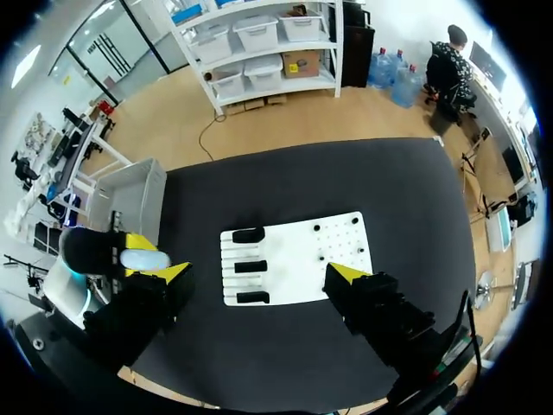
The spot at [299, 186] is 0 millimetres above the tabletop.
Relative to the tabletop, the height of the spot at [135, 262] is 228 millimetres.
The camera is 358 millimetres above the tabletop.
